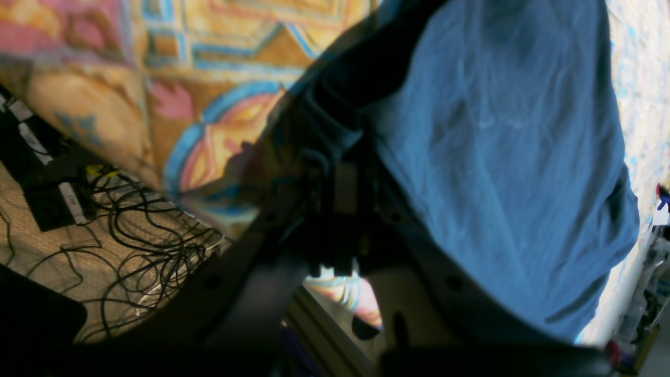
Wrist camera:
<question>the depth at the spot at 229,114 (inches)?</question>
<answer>Depth: 3.9 in.</answer>
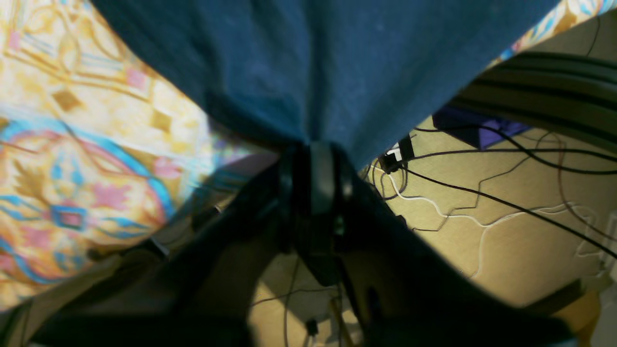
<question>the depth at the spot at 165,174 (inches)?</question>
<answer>Depth: 4.5 in.</answer>
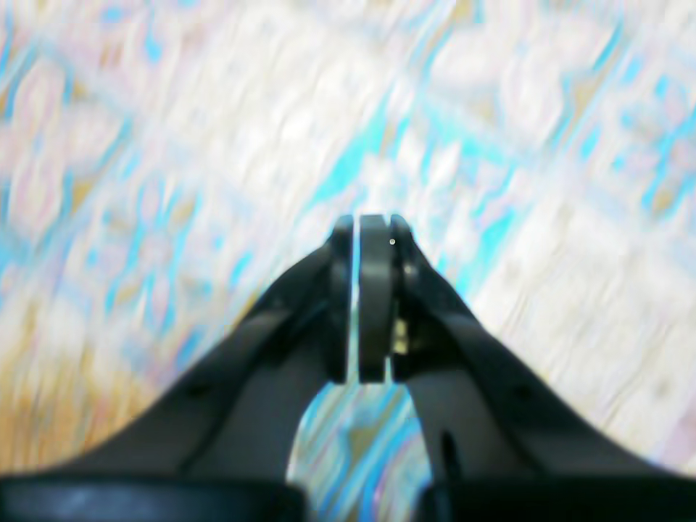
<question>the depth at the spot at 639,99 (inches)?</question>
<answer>Depth: 6.8 in.</answer>
